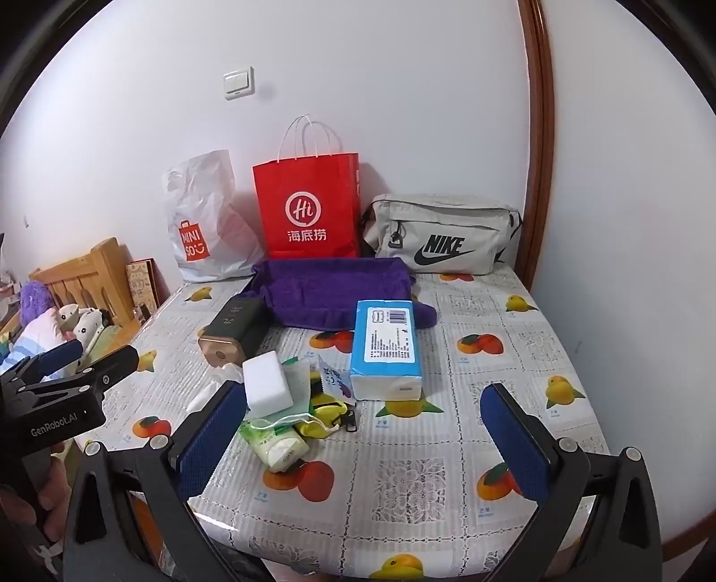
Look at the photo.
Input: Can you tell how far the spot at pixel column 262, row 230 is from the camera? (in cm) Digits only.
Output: 74.2
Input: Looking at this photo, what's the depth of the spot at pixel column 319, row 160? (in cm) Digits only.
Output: 53.2
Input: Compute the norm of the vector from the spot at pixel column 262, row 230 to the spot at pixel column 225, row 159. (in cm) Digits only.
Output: 25.9
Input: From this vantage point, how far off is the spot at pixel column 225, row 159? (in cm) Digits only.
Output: 51.4
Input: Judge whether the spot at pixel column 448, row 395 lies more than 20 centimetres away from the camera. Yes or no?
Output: yes
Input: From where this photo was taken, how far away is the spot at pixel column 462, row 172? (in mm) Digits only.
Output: 640
